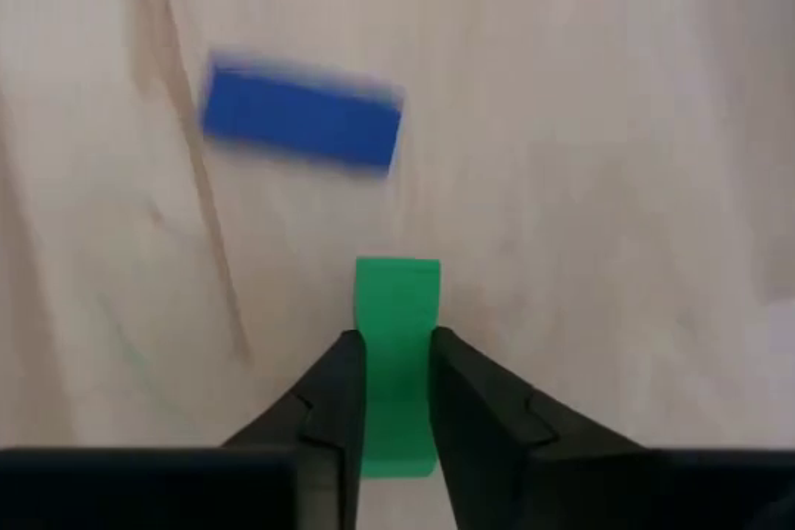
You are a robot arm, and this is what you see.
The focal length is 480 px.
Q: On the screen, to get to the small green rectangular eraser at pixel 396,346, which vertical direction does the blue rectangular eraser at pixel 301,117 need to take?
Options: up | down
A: down
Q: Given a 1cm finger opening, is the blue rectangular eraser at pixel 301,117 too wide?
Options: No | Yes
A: Yes
